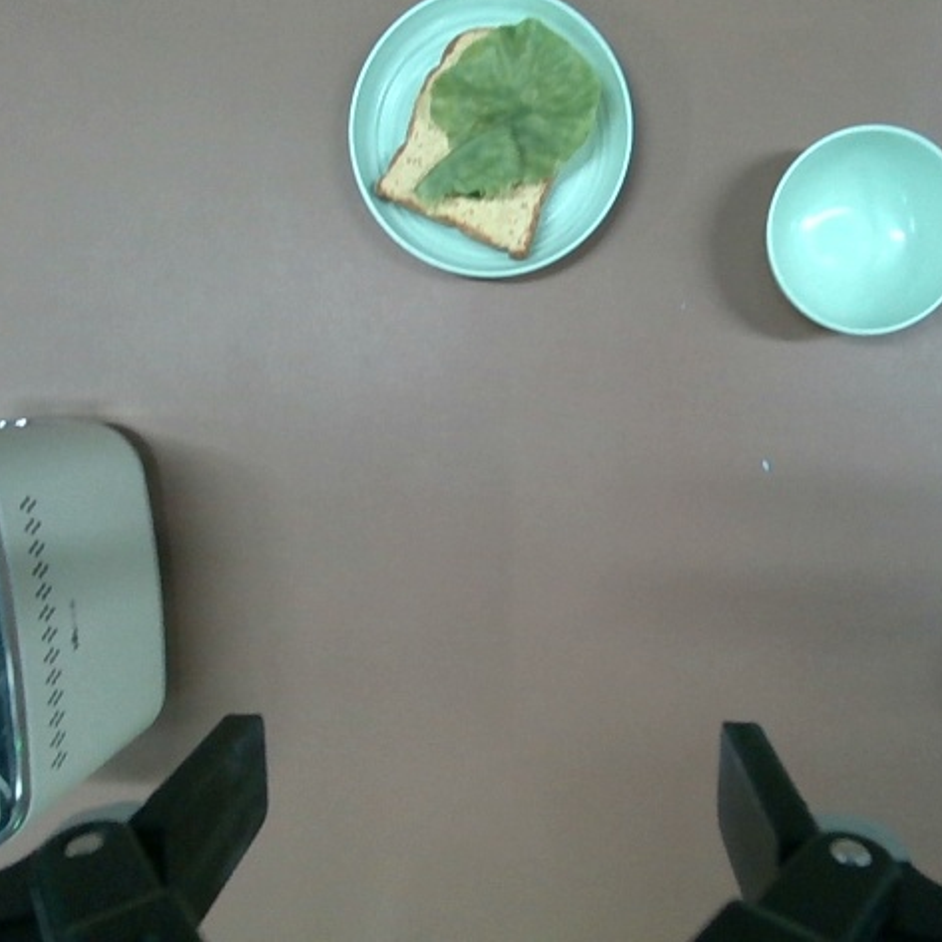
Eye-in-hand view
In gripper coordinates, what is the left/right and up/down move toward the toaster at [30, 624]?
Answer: left by 29.0 centimeters, then down by 5.2 centimeters
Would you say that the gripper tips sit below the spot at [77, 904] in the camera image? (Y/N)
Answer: N
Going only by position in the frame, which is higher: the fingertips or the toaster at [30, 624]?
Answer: the toaster at [30, 624]
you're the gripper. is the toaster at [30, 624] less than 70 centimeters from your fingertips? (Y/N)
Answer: Y
